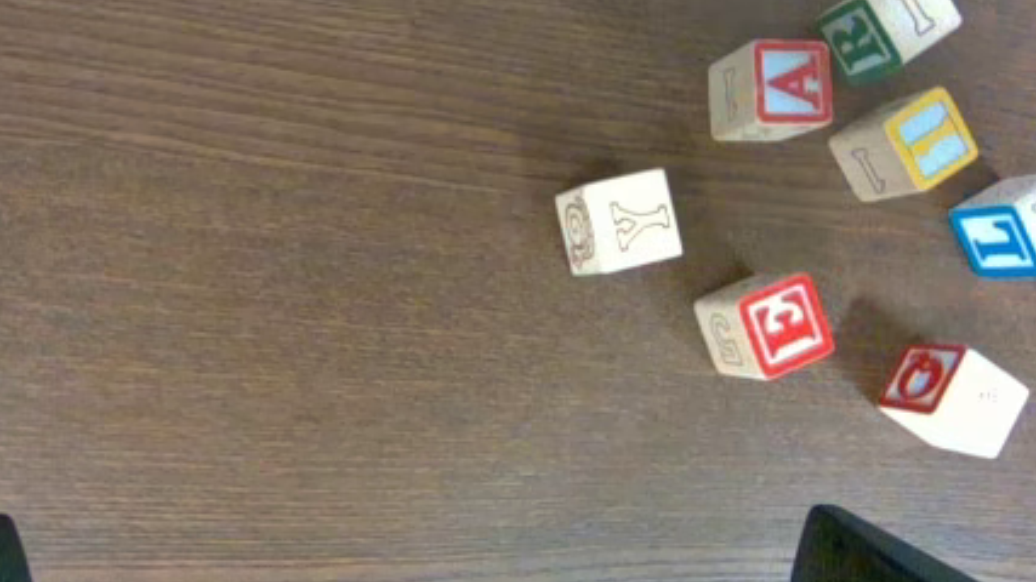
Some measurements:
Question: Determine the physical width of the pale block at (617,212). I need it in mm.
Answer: 39 millimetres

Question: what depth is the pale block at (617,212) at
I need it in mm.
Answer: 263 millimetres

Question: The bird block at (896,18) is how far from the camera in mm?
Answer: 283 millimetres

